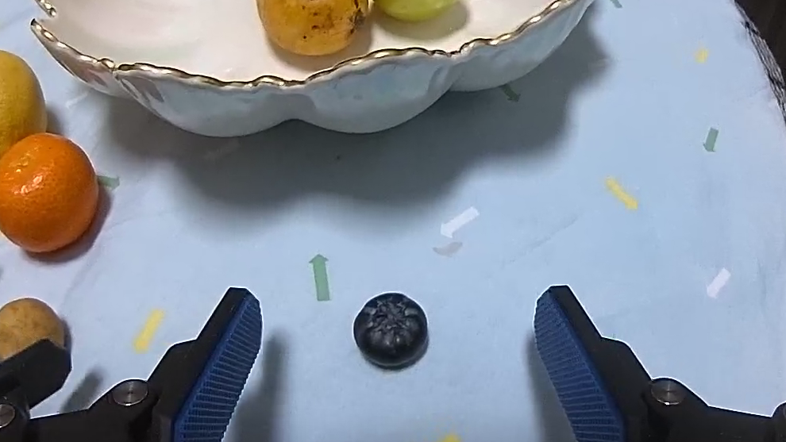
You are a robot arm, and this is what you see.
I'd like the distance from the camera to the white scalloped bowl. 22.9 centimetres
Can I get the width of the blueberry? 2.1 centimetres
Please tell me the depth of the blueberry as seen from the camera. 12.9 centimetres
